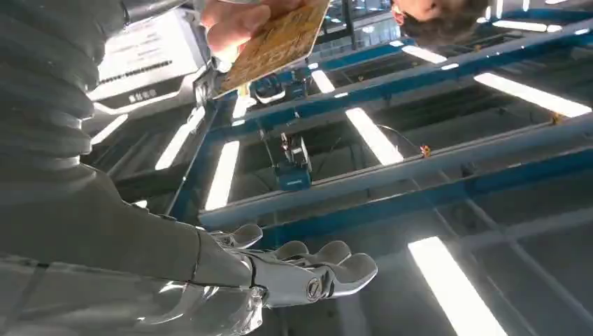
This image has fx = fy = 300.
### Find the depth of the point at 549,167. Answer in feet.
6.9ft.

